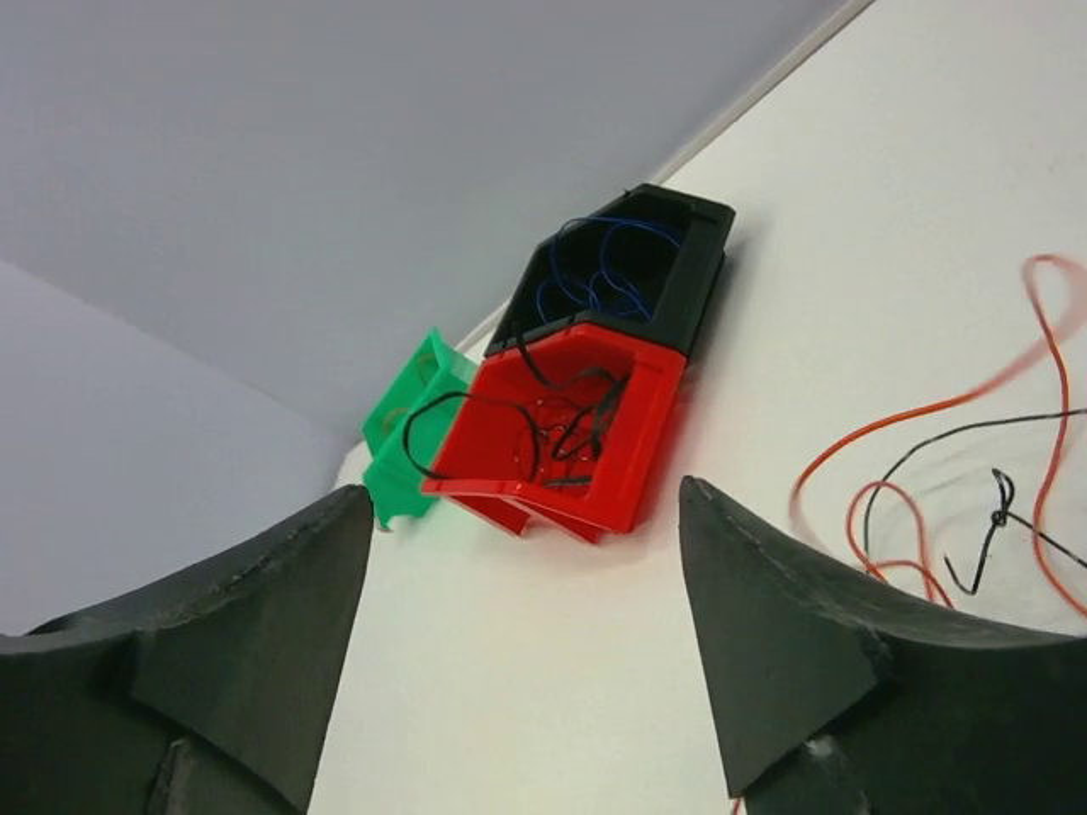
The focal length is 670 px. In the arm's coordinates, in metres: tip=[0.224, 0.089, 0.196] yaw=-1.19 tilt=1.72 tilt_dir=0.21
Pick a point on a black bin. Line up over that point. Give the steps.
Black bin: pixel (636, 284)
Where the gripper would land: (956, 753)
Error right in the image ≈ -0.056 m
Error up in the image ≈ 0.381 m
Image right, in the arm's axes = (cos(yaw), sin(yaw)) = (cos(-1.19), sin(-1.19)) = (0.372, -0.928)
Image up, in the arm's axes = (-sin(yaw), cos(yaw)) = (0.928, 0.372)
Move = error right × image right + error up × image up = -0.056 × (0.372, -0.928) + 0.381 × (0.928, 0.372) = (0.333, 0.194) m
New position = tip + move = (0.224, 0.089) + (0.333, 0.194) = (0.557, 0.283) m
Length of the move = √(0.333² + 0.194²) = 0.385 m
Lined up before the move (within 0.02 m)? 0.385 ≥ 0.02, so no
